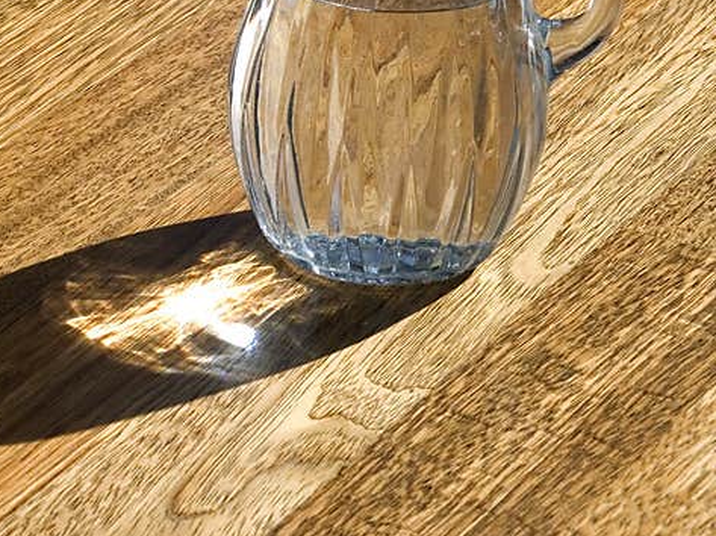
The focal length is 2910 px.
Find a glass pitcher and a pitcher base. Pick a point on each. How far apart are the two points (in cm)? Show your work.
Glass pitcher: at (407, 3), depth: about 102.7 cm
Pitcher base: at (380, 258), depth: about 106.3 cm
Difference across the image: about 9.1 cm
Depth difference = 106.3 - 102.7 = 3.6 cm
Distance = sqrt(difference across the image^2 + depth difference^2) = sqrt(9.1^2 + 3.6^2) = 9.8 cm
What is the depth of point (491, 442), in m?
0.996
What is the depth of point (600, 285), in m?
1.077
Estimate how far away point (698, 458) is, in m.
0.990
